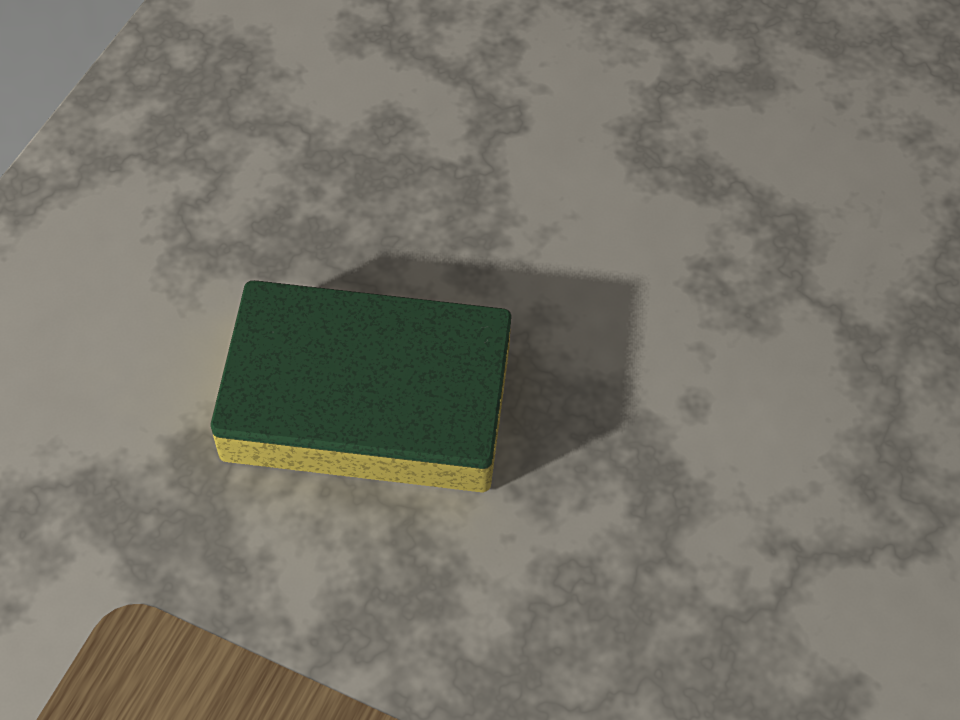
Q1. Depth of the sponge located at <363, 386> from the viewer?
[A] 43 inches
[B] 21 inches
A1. B

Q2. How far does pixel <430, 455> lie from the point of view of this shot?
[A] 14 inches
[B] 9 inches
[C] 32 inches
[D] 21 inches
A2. D

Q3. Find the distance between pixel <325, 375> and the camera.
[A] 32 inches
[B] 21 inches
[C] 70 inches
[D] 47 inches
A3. B

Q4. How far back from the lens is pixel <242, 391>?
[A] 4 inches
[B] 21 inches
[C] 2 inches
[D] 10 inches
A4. B

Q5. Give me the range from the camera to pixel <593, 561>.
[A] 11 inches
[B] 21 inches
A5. B

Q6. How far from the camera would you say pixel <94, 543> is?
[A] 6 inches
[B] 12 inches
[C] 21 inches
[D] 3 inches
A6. C

